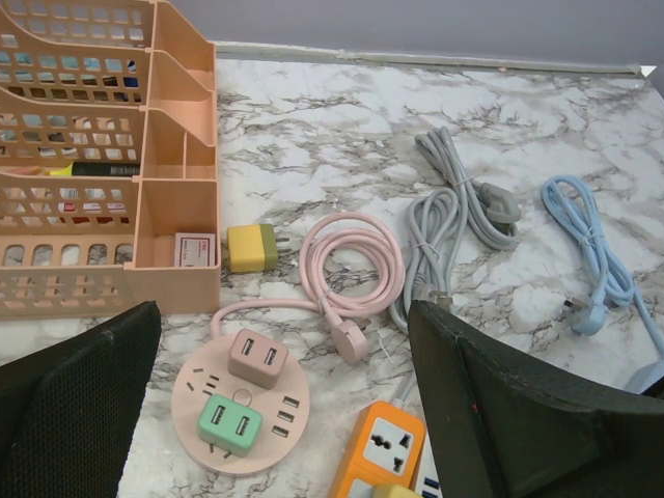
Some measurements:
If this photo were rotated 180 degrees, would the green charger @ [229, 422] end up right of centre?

yes

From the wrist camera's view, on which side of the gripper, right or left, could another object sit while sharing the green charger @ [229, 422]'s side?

left

